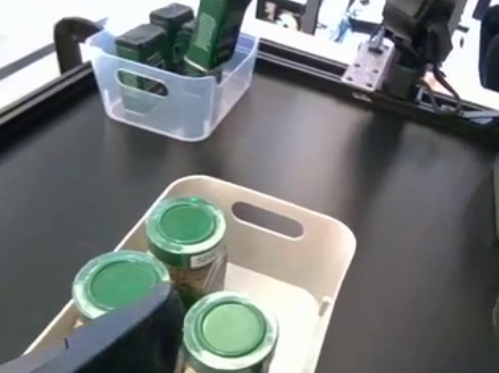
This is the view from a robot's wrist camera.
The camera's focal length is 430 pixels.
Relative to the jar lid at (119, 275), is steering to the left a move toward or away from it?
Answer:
toward
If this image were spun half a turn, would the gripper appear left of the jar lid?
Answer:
yes
